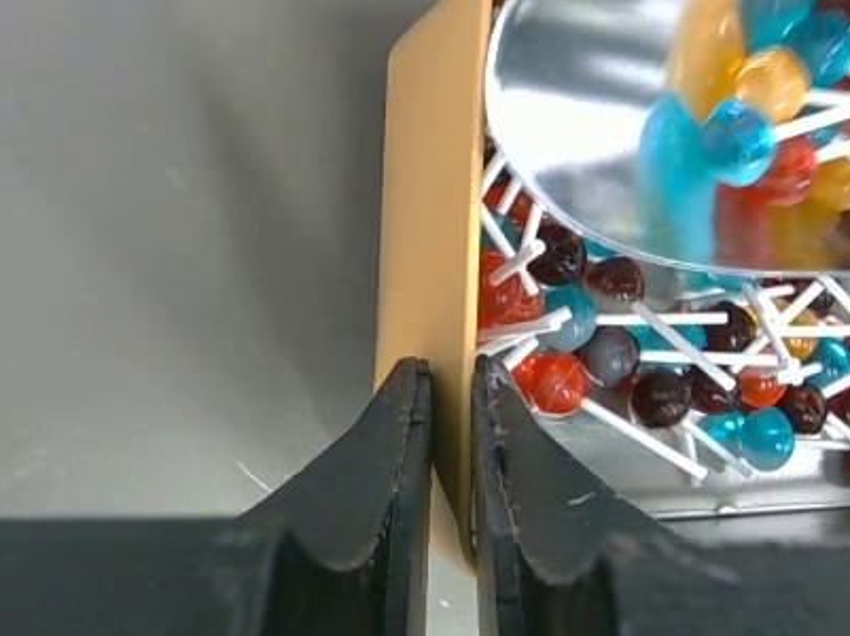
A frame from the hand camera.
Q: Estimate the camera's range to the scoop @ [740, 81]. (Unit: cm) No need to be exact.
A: 16 cm
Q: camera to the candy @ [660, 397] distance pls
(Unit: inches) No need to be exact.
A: 8 in
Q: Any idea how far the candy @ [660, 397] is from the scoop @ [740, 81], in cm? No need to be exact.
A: 8 cm
